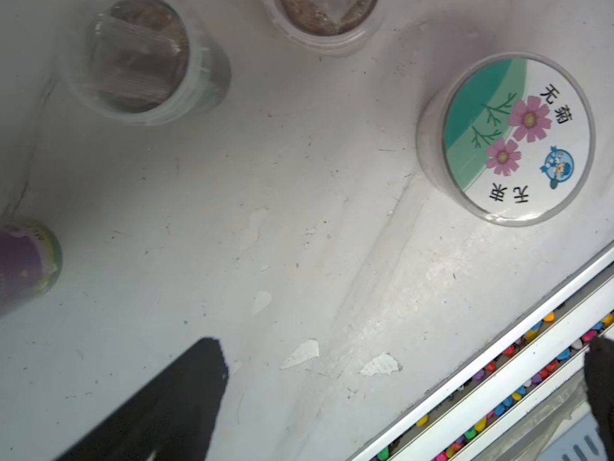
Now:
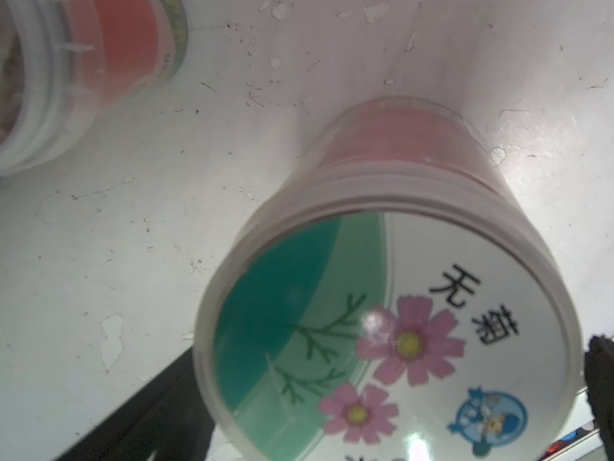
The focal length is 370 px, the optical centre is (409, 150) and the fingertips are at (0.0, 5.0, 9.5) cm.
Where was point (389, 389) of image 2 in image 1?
[518, 143]
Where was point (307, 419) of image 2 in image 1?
[480, 158]
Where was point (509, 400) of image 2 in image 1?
[567, 155]
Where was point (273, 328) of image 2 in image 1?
[475, 106]
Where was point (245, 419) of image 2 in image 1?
[452, 154]
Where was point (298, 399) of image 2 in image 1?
[478, 145]
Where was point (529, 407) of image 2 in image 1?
[574, 161]
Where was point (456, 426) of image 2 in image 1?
[544, 168]
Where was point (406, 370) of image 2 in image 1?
[526, 133]
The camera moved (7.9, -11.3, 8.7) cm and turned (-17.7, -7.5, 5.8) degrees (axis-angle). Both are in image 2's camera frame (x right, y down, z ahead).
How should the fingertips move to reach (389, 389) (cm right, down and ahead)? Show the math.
Match in image 1: (518, 143)
Lens distortion: small
With the camera's turn undone = (518, 143) rotated by (17.7, 7.5, -5.8) degrees = (575, 5)
Parallax in y = 5 - 389 = -384 px
Pixels from centre = 5 - 150 = -145 px
Depth = (focal length · move down - pixels from centre · move ahead) / parallax = (370 · (-11.3) - (-145) · 8.7) / (-384) = (-4181 - (-1261.5)) / (-384) = -2919.5 / (-384) = 7.6 cm
Right of the camera ≈ -0.4 cm
Down from the camera ≈ 4.6 cm
From the fingertips = (right, down, depth) - fingertips = (-0.4, 4.6, 7.6) - (0.0, 5.0, 9.5) = (-0.4, -0.4, -1.9) cm
Between the fingers? maybe
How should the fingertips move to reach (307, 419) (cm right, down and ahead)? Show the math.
Match in image 1: (480, 158)
Lens distortion: small
With the camera's turn undone = (480, 158) rotated by (17.7, 7.5, -5.8) degrees = (531, 28)
Parallax in y = 28 - 419 = -391 px
Pixels from centre = 28 - 150 = -122 px
Depth = (focal length · move down - pixels from centre · move ahead) / parallax = (370 · (-11.3) - (-122) · 8.7) / (-391) = (-4181 - (-1061.4)) / (-391) = -3119.6 / (-391) = 8.0 cm
Right of the camera ≈ -2.2 cm
Down from the camera ≈ 5.4 cm
From the fingertips = (right, down, depth) - fingertips = (-2.2, 5.4, 8.0) - (0.0, 5.0, 9.5) = (-2.2, 0.4, -1.5) cm
Between the fingers? maybe
